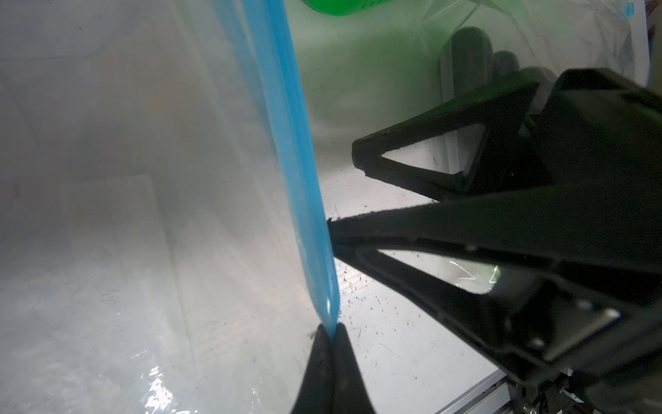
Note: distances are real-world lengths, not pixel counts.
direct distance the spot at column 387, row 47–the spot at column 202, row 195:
187 mm
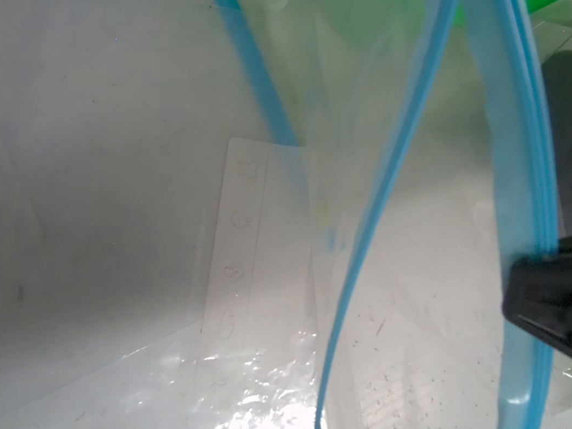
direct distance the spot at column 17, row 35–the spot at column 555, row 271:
249 mm
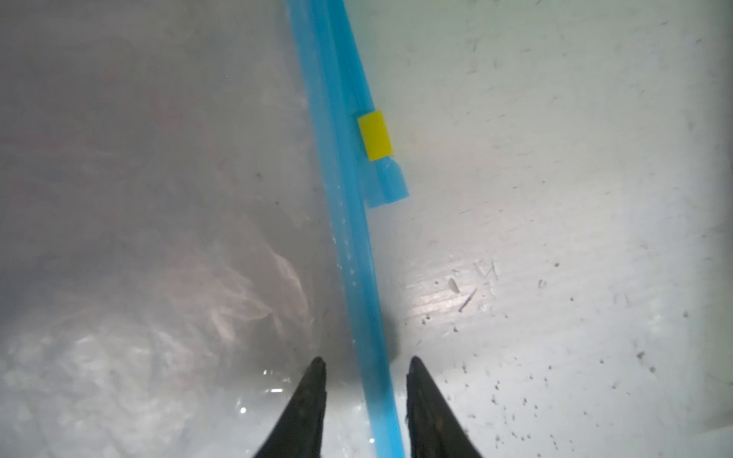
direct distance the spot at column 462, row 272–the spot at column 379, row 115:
63 mm
